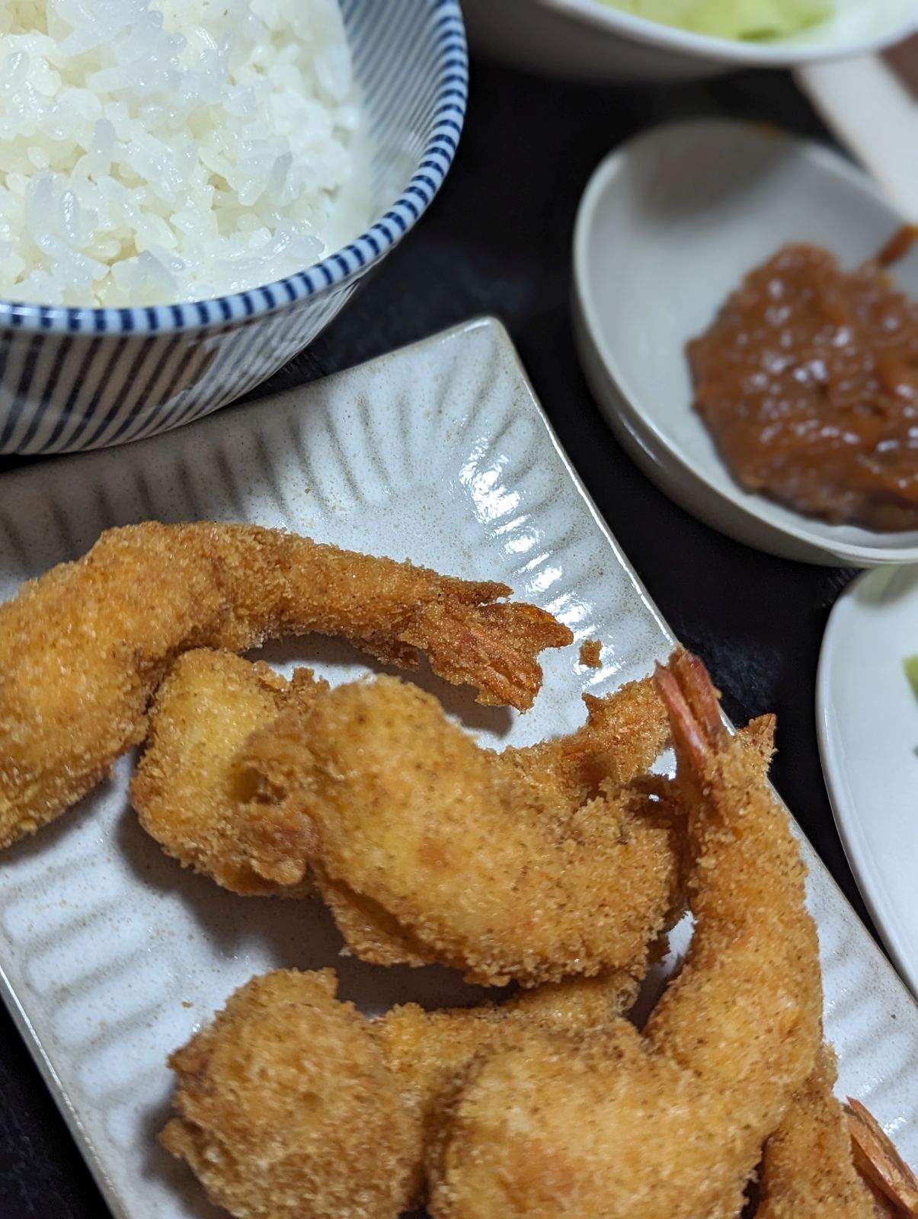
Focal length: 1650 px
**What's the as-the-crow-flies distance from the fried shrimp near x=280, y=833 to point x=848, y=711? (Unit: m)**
0.148 m.

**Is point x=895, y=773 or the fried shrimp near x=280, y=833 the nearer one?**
The fried shrimp near x=280, y=833.

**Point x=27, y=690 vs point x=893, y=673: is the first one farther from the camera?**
No.

